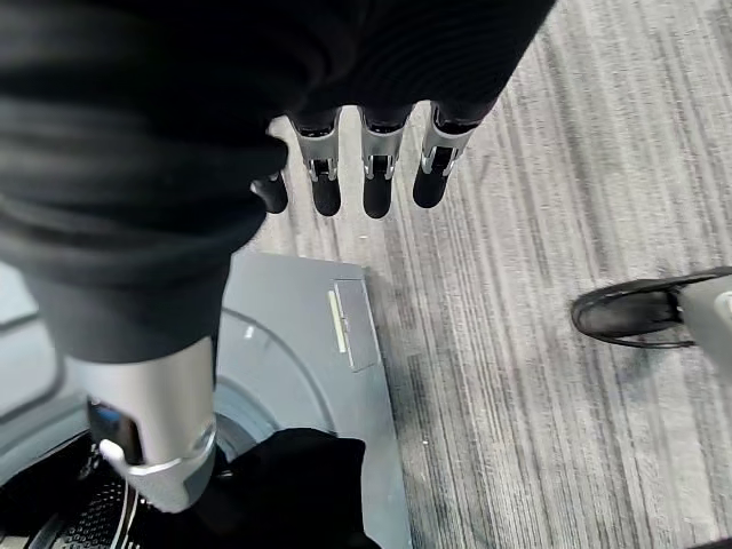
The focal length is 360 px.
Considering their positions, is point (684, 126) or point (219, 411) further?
point (684, 126)

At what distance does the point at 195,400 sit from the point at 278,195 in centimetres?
10.7

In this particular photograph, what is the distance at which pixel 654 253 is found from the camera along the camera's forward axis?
439 mm

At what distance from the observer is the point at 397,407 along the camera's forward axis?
583 mm

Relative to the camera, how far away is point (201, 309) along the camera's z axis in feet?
0.232

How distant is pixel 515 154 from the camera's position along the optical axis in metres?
0.501

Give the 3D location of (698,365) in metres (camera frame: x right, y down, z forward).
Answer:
(0.410, 0.087, 0.420)

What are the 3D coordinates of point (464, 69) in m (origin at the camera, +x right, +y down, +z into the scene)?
(0.026, -0.050, 0.081)

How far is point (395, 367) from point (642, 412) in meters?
0.320

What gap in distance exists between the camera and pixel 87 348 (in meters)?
0.063

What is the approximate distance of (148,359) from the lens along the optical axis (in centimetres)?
6.8

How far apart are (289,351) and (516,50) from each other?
360 millimetres

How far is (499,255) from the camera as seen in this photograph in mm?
512

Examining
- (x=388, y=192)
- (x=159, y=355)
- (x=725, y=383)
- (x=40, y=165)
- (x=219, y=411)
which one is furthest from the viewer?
(x=725, y=383)

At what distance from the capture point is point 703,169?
41.4cm

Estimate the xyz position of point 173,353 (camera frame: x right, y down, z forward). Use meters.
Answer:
(-0.034, 0.012, 0.070)

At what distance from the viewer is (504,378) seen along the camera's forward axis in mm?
511

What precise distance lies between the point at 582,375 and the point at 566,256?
0.517 feet

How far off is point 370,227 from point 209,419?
0.533m

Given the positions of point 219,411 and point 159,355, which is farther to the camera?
point 219,411

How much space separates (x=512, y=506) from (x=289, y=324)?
1.355 ft

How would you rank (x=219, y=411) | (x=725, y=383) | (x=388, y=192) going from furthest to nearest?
1. (x=725, y=383)
2. (x=219, y=411)
3. (x=388, y=192)

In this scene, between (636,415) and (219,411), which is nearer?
(219,411)
